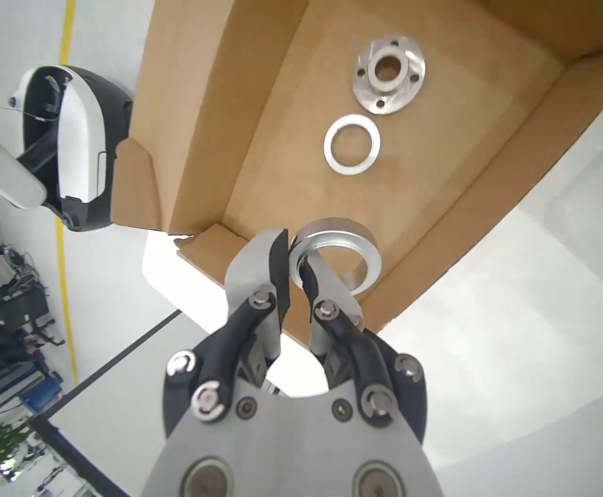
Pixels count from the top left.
How far from pixel (62, 76) is pixel (177, 147)?
A) 120.4 cm
B) 251.7 cm
A
Is pixel (62, 76) nearer to the camera than pixel (512, 134), or the other way round?
A) pixel (62, 76)
B) pixel (512, 134)
B
Camera distance of pixel (61, 367)?
A) 2980.0 cm
B) 647.1 cm
C) 1388.6 cm
D) 301.5 cm
D
how far is it pixel (309, 196) to pixel (512, 134)
A) 17.5 cm
B) 186.2 cm
C) 84.7 cm
D) 38.5 cm
A
Which object lies further away from the lens, pixel (309, 196) or pixel (441, 166)?
A) pixel (309, 196)
B) pixel (441, 166)
A
